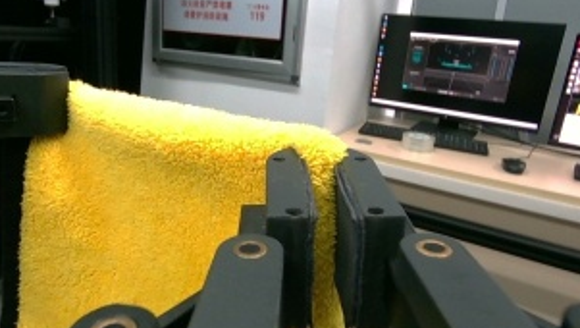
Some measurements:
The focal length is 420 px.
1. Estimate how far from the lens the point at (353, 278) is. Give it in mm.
79 mm or so.
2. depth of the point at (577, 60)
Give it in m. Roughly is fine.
Its depth is about 1.32 m.
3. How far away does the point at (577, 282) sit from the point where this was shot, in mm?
About 1149 mm from the camera.
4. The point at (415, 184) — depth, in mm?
The depth is 1255 mm.
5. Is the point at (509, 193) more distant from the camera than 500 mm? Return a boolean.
True
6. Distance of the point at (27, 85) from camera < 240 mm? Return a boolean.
True
